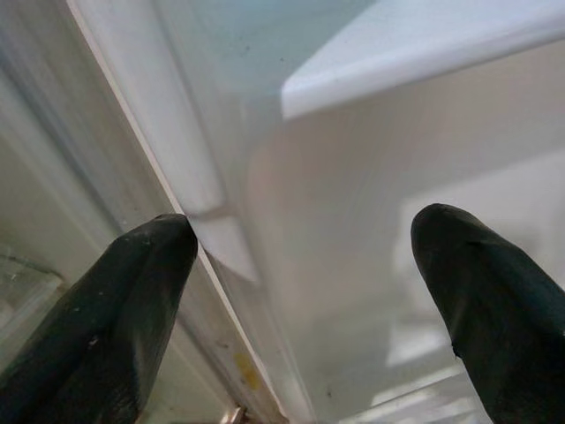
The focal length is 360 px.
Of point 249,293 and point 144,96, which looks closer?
point 144,96

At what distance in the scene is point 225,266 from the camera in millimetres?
96

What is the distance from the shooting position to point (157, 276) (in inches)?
2.79

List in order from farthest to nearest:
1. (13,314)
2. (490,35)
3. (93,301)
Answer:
(13,314) → (490,35) → (93,301)

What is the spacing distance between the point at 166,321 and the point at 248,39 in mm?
70

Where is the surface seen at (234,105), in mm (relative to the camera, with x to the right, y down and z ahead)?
(-11, -22, 75)

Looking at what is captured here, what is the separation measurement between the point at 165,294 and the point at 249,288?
0.030 m

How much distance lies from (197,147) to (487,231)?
66mm

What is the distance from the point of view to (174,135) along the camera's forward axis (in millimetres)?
76

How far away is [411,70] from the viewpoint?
8.1 cm

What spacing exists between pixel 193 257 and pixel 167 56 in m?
0.049

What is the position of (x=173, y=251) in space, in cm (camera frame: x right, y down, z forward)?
(-2.5, 0.9, 7.9)

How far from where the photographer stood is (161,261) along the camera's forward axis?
0.073 meters

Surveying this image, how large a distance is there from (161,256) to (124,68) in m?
0.037

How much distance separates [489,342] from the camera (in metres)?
0.068

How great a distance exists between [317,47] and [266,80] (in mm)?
17

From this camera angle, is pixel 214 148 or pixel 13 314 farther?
pixel 13 314

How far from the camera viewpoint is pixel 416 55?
0.080 m

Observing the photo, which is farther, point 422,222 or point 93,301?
point 422,222

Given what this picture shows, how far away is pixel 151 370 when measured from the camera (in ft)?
0.245

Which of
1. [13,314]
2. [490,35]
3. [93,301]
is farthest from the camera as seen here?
[13,314]

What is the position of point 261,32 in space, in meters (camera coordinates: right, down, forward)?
(-0.006, -0.045, 0.090)

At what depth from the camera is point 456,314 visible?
0.079 meters
